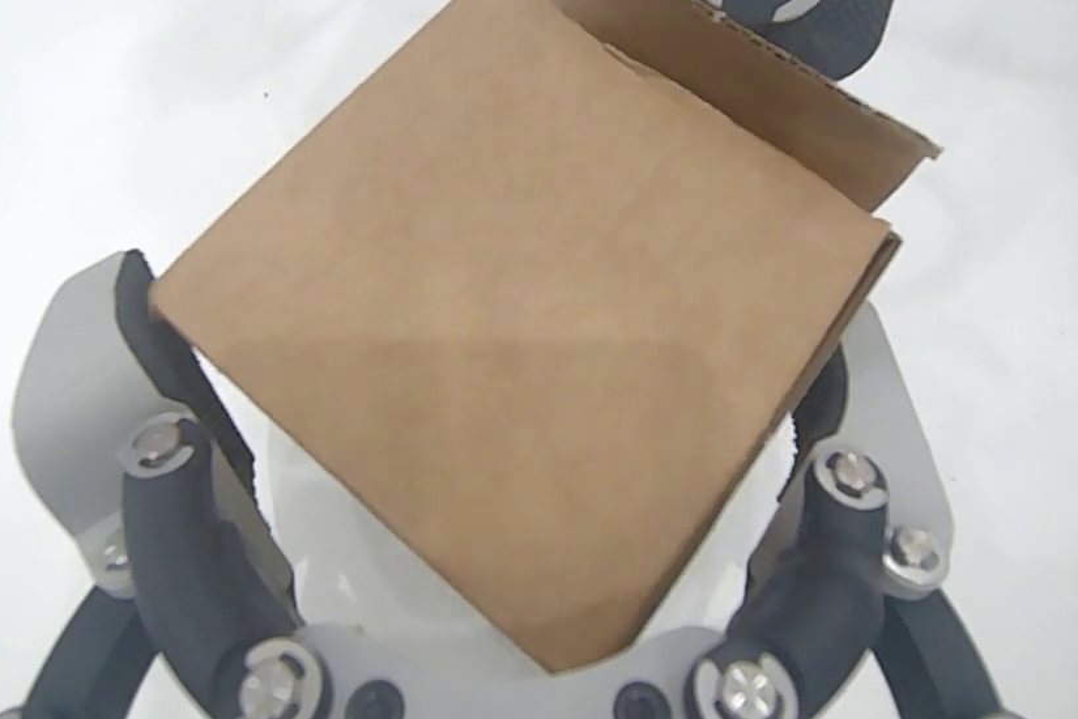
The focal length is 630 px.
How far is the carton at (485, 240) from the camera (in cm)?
9.8
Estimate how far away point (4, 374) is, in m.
0.165
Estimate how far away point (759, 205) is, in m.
0.100
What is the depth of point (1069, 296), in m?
0.177
